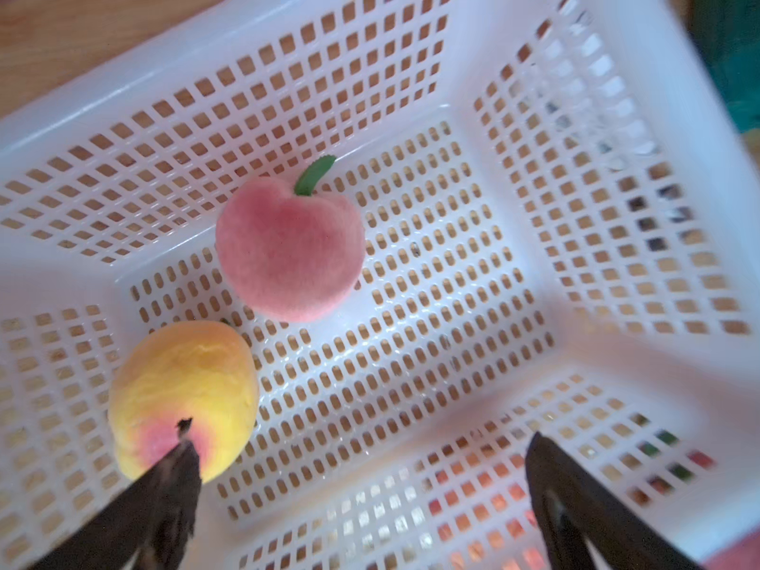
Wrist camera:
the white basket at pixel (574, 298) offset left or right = Right 15.1 centimeters
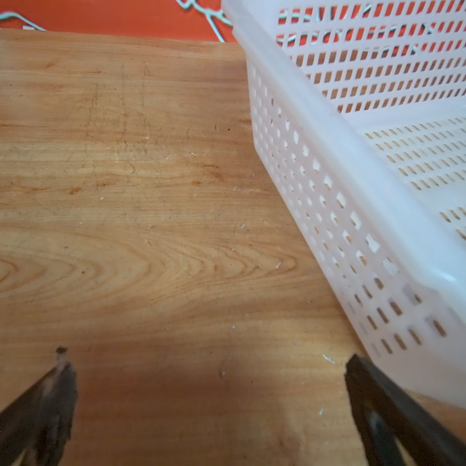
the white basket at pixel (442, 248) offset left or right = Right 6.5 centimeters
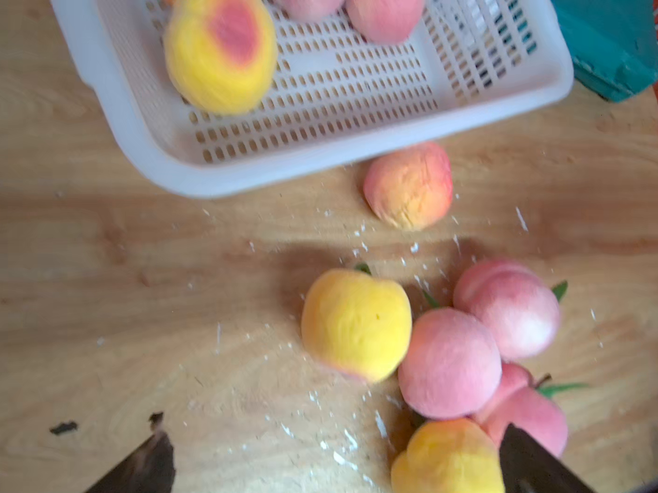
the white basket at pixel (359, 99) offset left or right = Right 3.4 centimeters
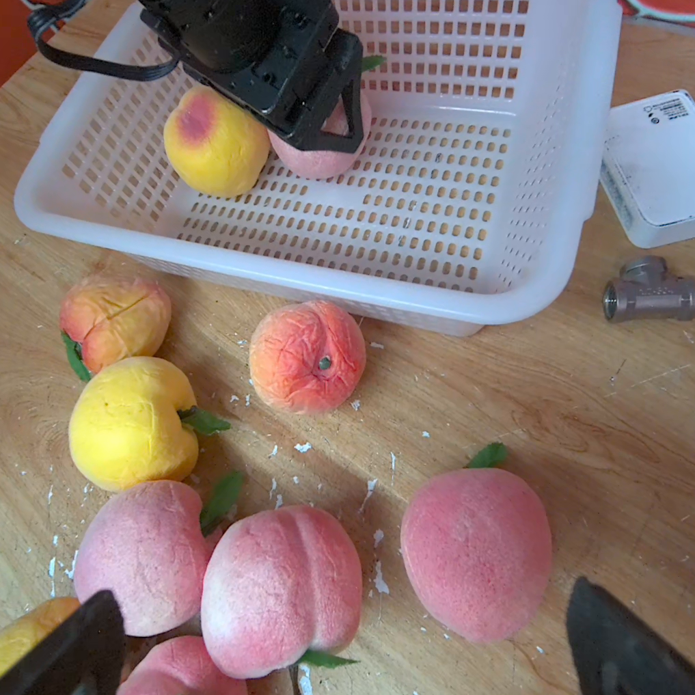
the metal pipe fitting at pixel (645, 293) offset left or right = Right 18.0 centimeters
